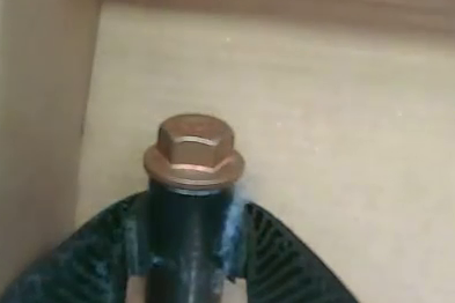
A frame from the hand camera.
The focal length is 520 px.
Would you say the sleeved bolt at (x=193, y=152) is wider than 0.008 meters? yes
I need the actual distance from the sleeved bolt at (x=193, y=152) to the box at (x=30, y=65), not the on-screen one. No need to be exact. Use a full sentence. The distance of the sleeved bolt at (x=193, y=152) from the box at (x=30, y=65) is about 0.04 meters.
